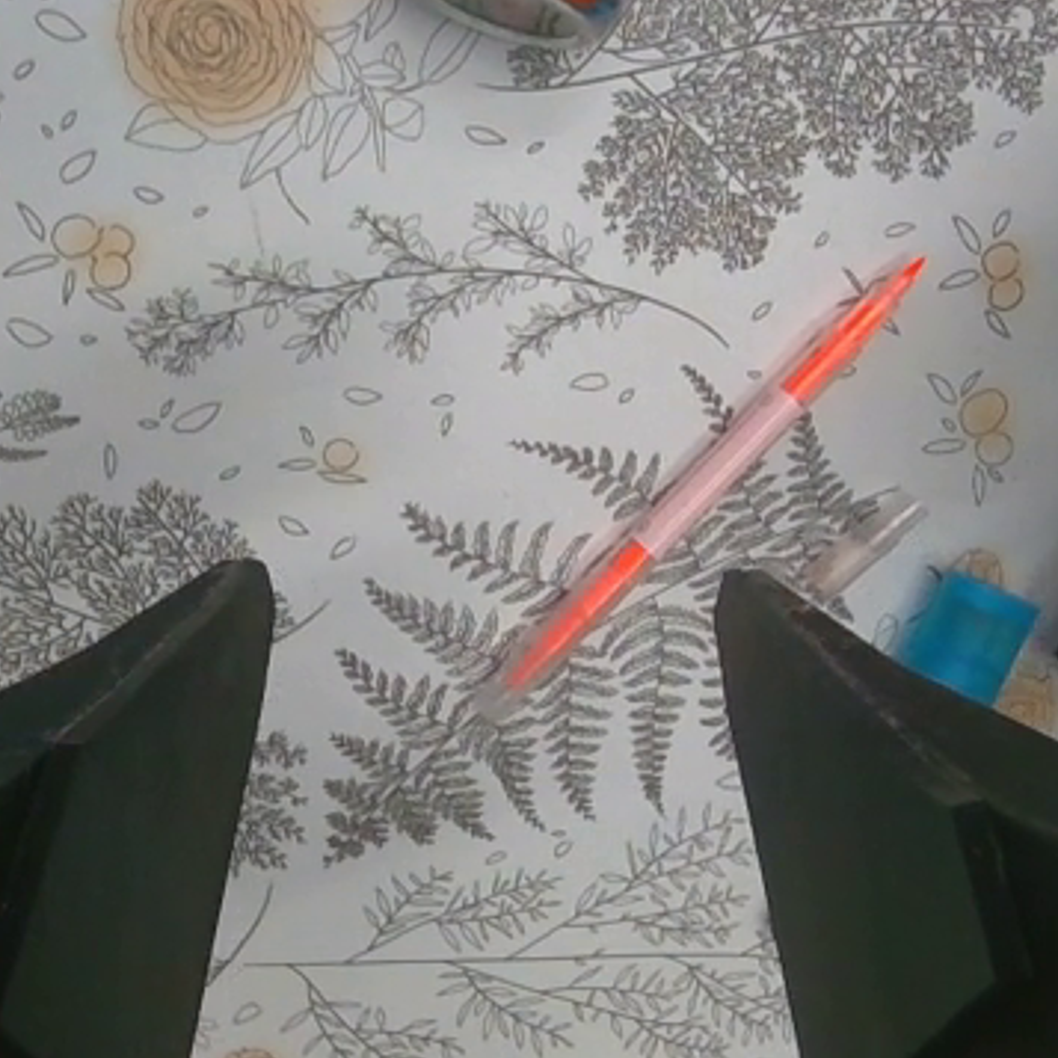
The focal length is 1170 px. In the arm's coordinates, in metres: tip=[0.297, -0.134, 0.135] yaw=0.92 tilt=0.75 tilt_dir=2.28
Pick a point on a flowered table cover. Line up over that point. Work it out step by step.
Flowered table cover: at (60, 241)
Going straight down, the gripper lands at: (398, 456)
Error right in the image ≈ -0.070 m
Error up in the image ≈ 0.047 m
Image right, in the arm's axes = (cos(yaw), sin(yaw)) = (cos(0.92), sin(0.92)) = (0.606, 0.796)
Image up, in the arm's axes = (-sin(yaw), cos(yaw)) = (-0.796, 0.606)
Move = error right × image right + error up × image up = -0.070 × (0.606, 0.796) + 0.047 × (-0.796, 0.606) = (-0.080, -0.027) m
Goal = tip + move = (0.297, -0.134) + (-0.080, -0.027) = (0.217, -0.161) m
Length of the move = √((-0.080)² + (-0.027)²) = 0.084 m
Lined up to begin with (within 0.02 m)? 0.084 ≥ 0.02, so no
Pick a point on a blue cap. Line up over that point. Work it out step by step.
Blue cap: at (970, 635)
Going straight down, the gripper lands at: (398, 456)
Error right in the image ≈ 0.137 m
Error up in the image ≈ -0.046 m
Image right, in the arm's axes = (cos(yaw), sin(yaw)) = (cos(0.92), sin(0.92)) = (0.606, 0.796)
Image up, in the arm's axes = (-sin(yaw), cos(yaw)) = (-0.796, 0.606)
Move = error right × image right + error up × image up = 0.137 × (0.606, 0.796) + (-0.046) × (-0.796, 0.606) = (0.120, 0.081) m
Goal = tip + move = (0.297, -0.134) + (0.120, 0.081) = (0.417, -0.053) m
Length of the move = √(0.120² + 0.081²) = 0.145 m
Lined up to begin with (within 0.02 m)? 0.145 ≥ 0.02, so no
